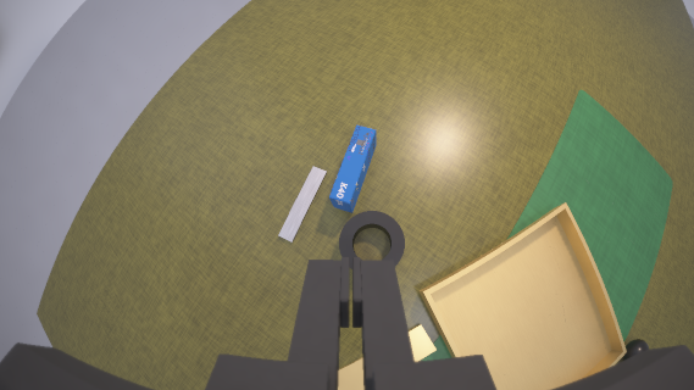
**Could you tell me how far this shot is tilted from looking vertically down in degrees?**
17

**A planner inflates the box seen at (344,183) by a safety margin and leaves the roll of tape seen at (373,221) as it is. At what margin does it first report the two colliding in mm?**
7

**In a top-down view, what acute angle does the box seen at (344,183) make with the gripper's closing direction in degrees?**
71

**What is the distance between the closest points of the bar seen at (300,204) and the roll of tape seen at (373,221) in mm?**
39

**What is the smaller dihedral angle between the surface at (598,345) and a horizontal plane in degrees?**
0

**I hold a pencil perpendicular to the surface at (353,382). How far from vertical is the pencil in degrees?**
0

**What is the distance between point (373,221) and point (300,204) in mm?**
71

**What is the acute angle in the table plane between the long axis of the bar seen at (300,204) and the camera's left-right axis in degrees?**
65

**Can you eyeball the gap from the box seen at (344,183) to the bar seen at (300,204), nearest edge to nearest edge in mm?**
18

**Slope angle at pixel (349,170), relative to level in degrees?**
0

